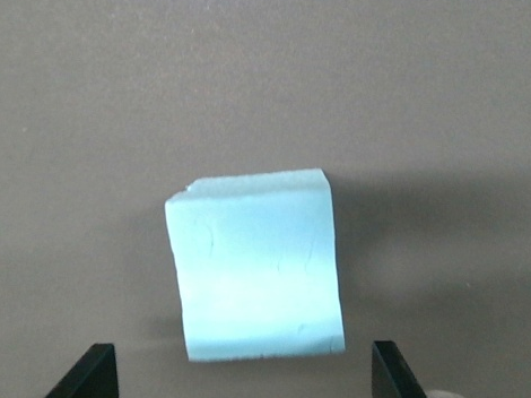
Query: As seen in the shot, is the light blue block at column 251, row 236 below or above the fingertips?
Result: above
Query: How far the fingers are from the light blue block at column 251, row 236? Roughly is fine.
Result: 2 inches
